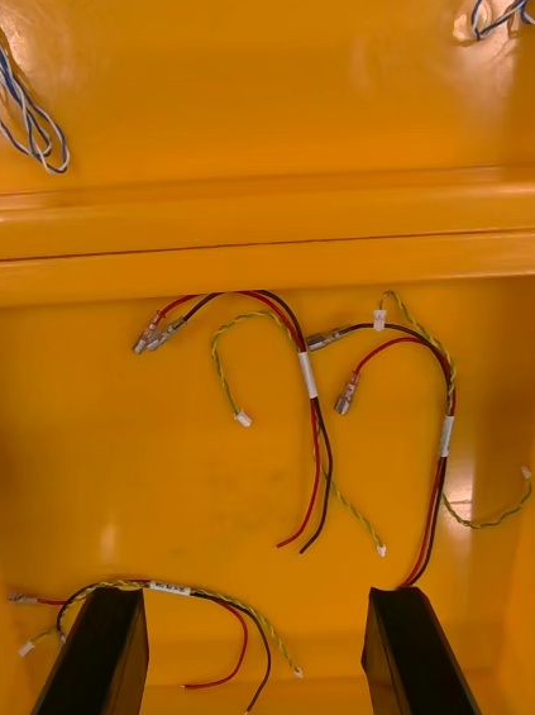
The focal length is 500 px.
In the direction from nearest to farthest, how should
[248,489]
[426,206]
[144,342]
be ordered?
[426,206] < [144,342] < [248,489]

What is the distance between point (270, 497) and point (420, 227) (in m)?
0.167

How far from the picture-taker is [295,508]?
27.3cm

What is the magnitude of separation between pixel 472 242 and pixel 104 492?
0.215 meters

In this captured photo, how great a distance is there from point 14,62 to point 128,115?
0.047m

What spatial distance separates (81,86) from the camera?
198 millimetres

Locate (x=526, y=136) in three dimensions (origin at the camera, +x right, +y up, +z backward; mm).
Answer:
(110, 94, -213)

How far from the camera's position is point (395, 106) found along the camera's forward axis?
207 mm

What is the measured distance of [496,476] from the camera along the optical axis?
270 mm

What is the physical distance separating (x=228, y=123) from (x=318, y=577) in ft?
0.803

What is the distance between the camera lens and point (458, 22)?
19.7 cm

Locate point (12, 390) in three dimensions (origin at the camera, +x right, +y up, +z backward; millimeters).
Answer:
(-126, -16, -243)

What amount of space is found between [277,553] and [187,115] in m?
0.228

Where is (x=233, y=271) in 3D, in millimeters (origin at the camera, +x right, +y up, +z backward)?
(-11, 28, -164)

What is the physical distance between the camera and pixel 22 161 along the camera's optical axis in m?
0.206

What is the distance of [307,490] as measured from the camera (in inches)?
10.58

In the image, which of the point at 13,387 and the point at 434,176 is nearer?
the point at 434,176

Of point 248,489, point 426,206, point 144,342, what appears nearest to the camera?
point 426,206

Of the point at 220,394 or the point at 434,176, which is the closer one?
the point at 434,176

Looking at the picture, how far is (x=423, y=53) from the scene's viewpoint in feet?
0.657

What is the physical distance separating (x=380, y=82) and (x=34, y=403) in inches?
8.46

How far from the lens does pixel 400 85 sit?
204 millimetres

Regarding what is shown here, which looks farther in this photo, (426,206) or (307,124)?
(307,124)
